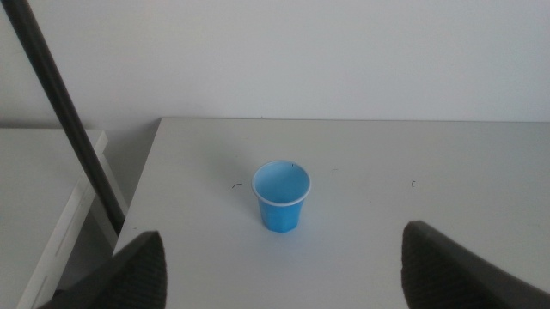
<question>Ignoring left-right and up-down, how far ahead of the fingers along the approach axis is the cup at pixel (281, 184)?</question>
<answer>35.9 cm more.</answer>
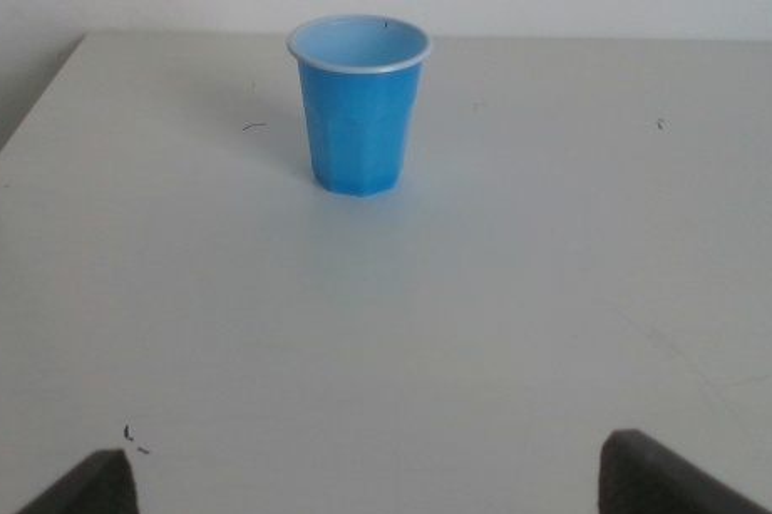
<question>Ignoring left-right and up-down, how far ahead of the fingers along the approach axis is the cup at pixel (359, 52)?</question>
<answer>33.9 cm more.</answer>
